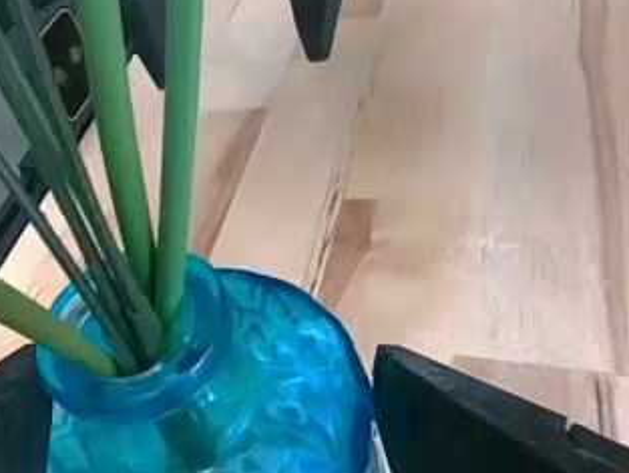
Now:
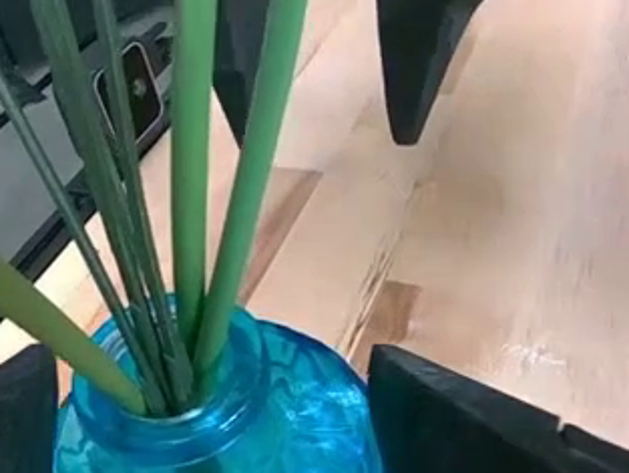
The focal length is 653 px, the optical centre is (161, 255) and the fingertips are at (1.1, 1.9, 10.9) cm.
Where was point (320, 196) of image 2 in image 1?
[268, 131]
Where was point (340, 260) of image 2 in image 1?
[297, 188]
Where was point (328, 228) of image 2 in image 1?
[280, 160]
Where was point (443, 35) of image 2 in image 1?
out of view
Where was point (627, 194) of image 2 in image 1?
[555, 80]
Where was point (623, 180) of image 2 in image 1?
[550, 68]
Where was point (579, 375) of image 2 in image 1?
[535, 253]
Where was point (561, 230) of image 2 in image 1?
[499, 124]
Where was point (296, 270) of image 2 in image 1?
[257, 205]
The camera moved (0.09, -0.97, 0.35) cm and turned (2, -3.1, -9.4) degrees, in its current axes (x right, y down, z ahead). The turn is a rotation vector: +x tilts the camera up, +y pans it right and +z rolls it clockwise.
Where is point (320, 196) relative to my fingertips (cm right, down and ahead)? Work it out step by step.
Same point in image 1: (268, 131)
Lens distortion: small
With the camera's turn undone = (268, 131) rotated by (-2, 3.1, 9.4) degrees = (321, 175)
Disparity in y = 175 - 196 = -21 px
Pixels from centre = 175 - 255 = -80 px
Depth = (focal length * move down - pixels from centre * move ahead) / disparity = (653 * (-0.97) - (-80) * 0.35) / (-21) = (-633.41 - (-28)) / (-21) = -605.41 / (-21) = 28.8 cm
Right of the camera = (x - centre x) * depth / focal length = (320 - 161) * 28.8 / 653 = 7.0 cm
Down from the camera = (y - centre y) * depth / focal length = (196 - 255) * 28.8 / 653 = -2.6 cm
Offset = (right, down, depth) - fingertips = (7.0, -2.6, 28.8) - (1.1, 1.9, 10.9) = (5.9, -4.5, 17.9) cm
Between the fingers? no
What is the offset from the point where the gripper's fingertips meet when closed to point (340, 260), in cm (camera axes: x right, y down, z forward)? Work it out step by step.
Same point in image 1: (297, 188)
Lens distortion: small
With the camera's turn undone = (297, 188) rotated by (-2, 3.1, 9.4) degrees = (341, 236)
Disparity in y = 236 - 260 = -24 px
Pixels from centre = 236 - 255 = -19 px
Depth = (focal length * move down - pixels from centre * move ahead) / disparity = (653 * (-0.97) - (-19) * 0.35) / (-24) = (-633.41 - (-6.65)) / (-24) = -626.76 / (-24) = 26.1 cm
Right of the camera = (x - centre x) * depth / focal length = (340 - 161) * 26.1 / 653 = 7.2 cm
Down from the camera = (y - centre y) * depth / focal length = (260 - 255) * 26.1 / 653 = 0.2 cm
Offset = (right, down, depth) - fingertips = (7.2, 0.2, 26.1) - (1.1, 1.9, 10.9) = (6.1, -1.7, 15.2) cm
Between the fingers? no
